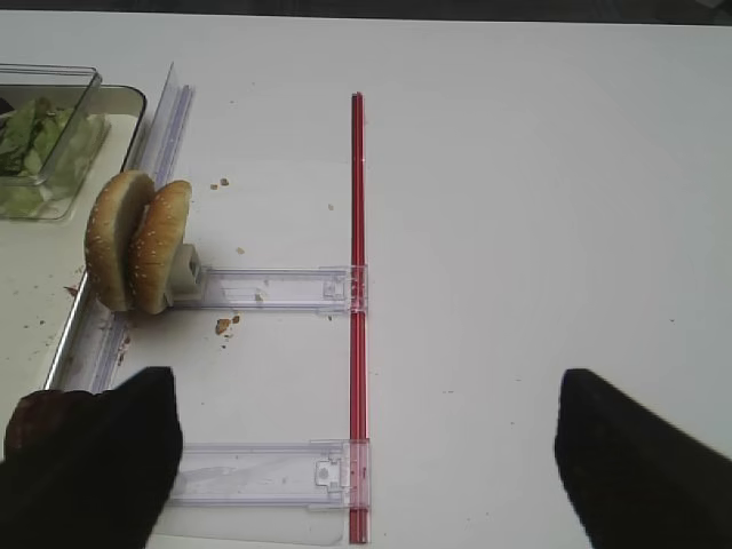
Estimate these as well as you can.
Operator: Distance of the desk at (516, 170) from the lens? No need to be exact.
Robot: Maybe 49 cm.
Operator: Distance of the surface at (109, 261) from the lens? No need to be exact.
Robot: Maybe 32 cm.
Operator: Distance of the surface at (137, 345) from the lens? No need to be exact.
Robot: Maybe 37 cm.
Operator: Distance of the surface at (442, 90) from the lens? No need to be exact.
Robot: Maybe 55 cm.
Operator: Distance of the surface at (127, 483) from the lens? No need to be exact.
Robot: Maybe 10 cm.
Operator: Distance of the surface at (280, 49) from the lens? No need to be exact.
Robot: Maybe 58 cm.
